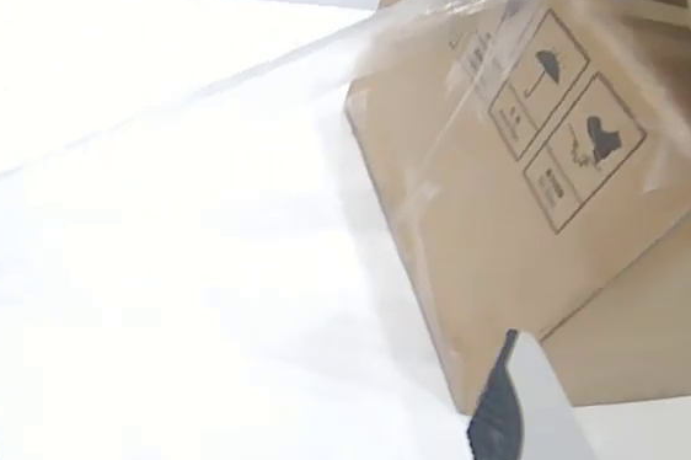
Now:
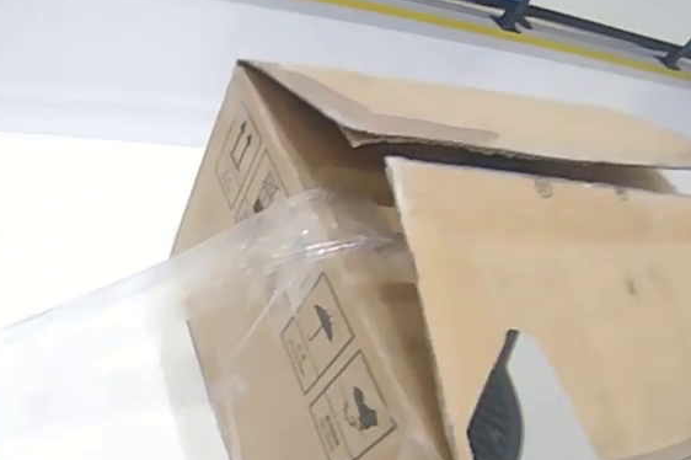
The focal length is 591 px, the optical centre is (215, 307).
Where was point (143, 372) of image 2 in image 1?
[319, 198]
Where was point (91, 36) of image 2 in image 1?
out of view
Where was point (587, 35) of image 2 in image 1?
out of view
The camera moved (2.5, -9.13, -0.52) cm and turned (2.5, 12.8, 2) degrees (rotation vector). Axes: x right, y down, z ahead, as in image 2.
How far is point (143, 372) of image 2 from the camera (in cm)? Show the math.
Same point in image 1: (319, 198)
Lens distortion: small
Without the rotation = (319, 198) rotated by (-2.5, -12.8, -2) degrees = (182, 225)
Parallax in y = 225 - 372 = -147 px
Pixels from centre = 225 - 307 = -82 px
Depth = (focal length * move down - pixels from centre * move ahead) / parallax = (591 * (-9.13) - (-82) * (-0.52)) / (-147) = (-5395.83 - 42.64) / (-147) = -5438.47 / (-147) = 37.0 cm
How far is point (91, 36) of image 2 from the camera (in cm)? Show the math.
Same point in image 1: out of view, so can't triangulate
Estimated depth ~ 177.9 cm
